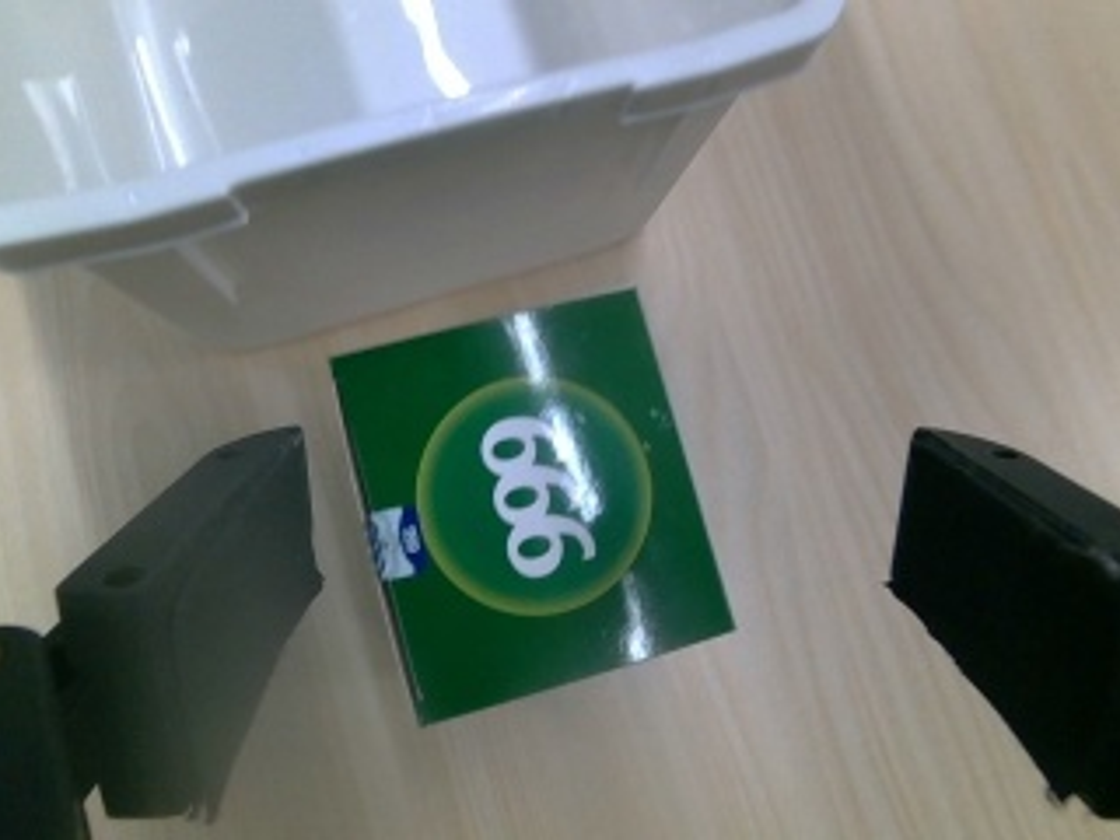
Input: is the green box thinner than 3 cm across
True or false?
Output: False
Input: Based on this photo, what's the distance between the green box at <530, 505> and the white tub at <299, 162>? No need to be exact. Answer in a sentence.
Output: A string stretched from the green box at <530, 505> to the white tub at <299, 162> would measure 9 cm.
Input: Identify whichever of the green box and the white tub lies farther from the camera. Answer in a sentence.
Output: Of the green box and the white tub, the camera is farther from the green box.
